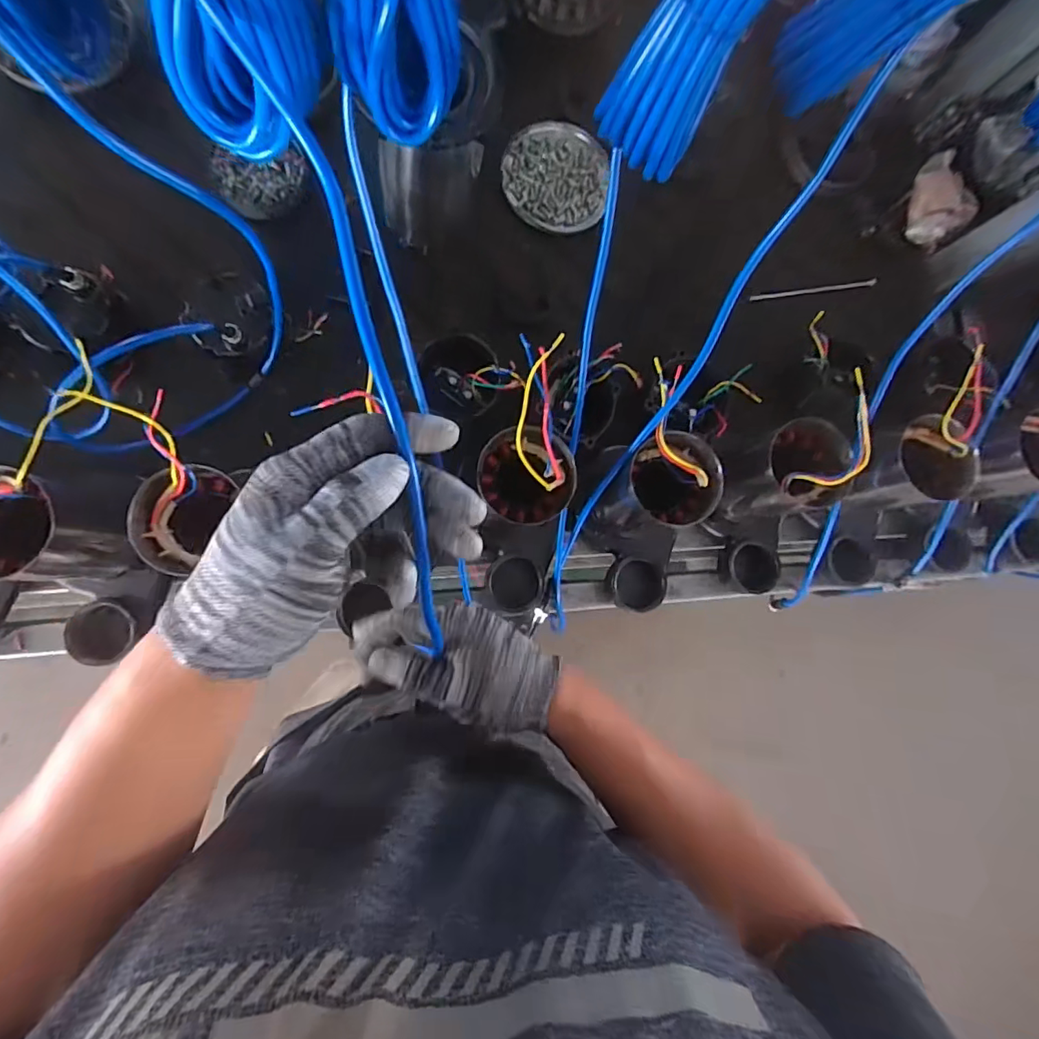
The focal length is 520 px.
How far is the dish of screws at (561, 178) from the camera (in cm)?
69.3
